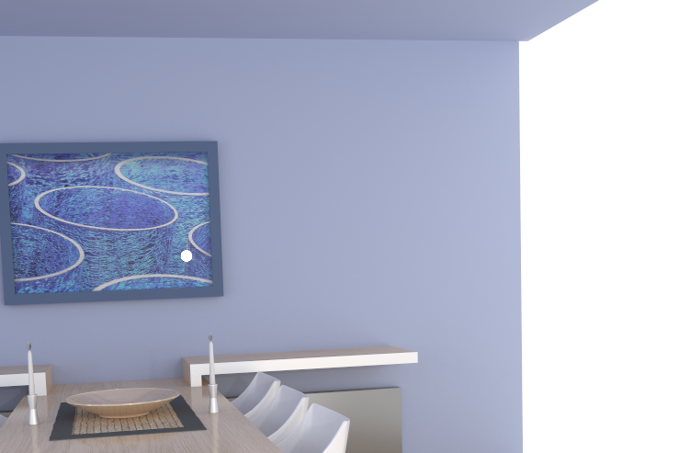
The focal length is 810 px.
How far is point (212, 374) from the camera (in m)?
3.499
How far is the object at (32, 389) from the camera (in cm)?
339.9
